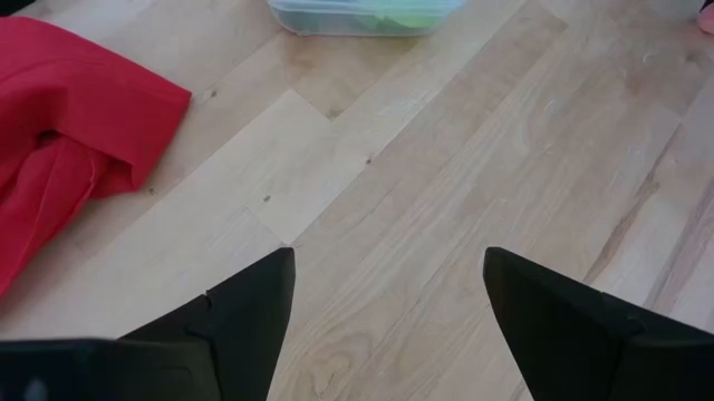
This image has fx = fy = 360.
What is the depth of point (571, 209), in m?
0.298
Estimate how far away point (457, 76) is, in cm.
32.7
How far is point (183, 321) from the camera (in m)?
0.062
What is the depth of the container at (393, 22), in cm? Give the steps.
Actual size ≈ 13.8 cm
Opposite edges: (277, 18), (444, 18)
Size in pixels = 444 - 277 = 167 px
Depth = focal length · actual size / size in pixels = 360 · 13.8 / 167 = 29.7 cm
